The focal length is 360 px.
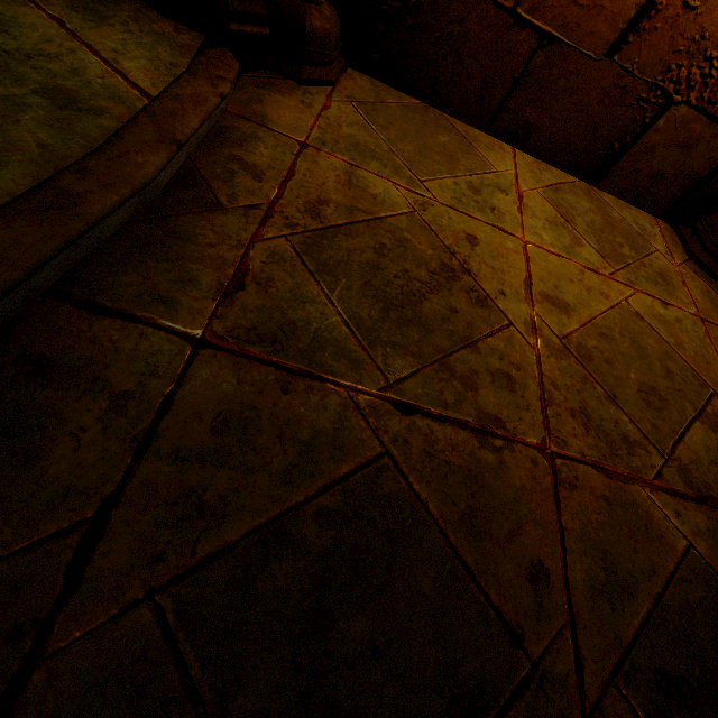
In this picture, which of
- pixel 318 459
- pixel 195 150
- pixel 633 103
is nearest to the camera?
pixel 318 459

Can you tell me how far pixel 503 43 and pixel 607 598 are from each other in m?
2.51

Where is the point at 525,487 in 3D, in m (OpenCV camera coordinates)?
(0.50, 0.39, 1.09)

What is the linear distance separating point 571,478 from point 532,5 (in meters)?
2.22

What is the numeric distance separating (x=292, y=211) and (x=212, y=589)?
1196 mm

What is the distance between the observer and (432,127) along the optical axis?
2.07 metres

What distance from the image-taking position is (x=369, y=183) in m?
1.60

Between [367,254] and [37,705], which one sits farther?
[367,254]

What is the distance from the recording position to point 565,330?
153cm

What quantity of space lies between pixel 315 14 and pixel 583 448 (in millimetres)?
2240

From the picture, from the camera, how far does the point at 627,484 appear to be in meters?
1.22

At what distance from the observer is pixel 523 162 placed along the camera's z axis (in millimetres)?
2236

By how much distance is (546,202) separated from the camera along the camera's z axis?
2.07 meters

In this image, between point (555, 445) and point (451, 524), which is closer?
point (451, 524)

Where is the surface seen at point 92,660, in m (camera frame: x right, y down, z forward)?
(-0.47, 0.53, 0.63)

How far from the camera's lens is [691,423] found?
1.50m

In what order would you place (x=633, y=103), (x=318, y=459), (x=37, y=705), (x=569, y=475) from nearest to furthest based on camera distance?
(x=37, y=705) → (x=318, y=459) → (x=569, y=475) → (x=633, y=103)

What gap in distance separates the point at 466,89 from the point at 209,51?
55.3 inches

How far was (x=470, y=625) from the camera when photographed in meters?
0.85

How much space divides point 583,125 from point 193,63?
2129 millimetres

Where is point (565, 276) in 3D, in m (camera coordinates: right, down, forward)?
(1.01, -0.40, 1.74)

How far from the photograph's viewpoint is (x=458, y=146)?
2.05m

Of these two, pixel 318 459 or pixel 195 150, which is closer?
pixel 318 459
